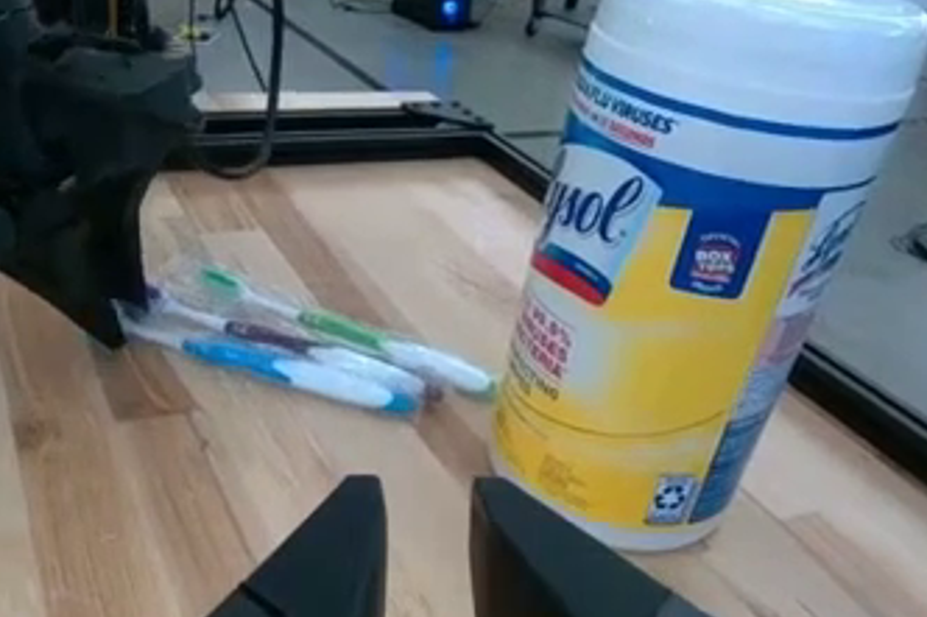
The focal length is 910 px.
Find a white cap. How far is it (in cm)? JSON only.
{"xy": [766, 34], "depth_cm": 26.7}
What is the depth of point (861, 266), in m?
2.926
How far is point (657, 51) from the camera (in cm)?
28.5
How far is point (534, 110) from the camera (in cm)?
388.2
